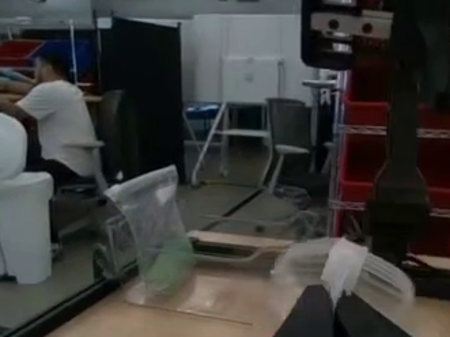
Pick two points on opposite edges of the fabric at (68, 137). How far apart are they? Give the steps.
Actual span ≈ 60.2 cm
Edges: (42, 83), (87, 176)
Apparent span = √((87 − 42)² + (176 − 83)²) = 103 px
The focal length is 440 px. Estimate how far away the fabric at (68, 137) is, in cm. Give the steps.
Distance from the camera = focal length × actual span ÷ apparent span = 440 × 60.2 ÷ 103 = 257.2 cm
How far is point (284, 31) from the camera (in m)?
4.611
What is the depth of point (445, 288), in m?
0.616
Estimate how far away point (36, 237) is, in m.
2.351
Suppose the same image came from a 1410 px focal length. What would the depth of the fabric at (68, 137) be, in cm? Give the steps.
Distance from the camera = focal length × actual span ÷ apparent span = 1410 × 60.2 ÷ 103 = 824.1 cm
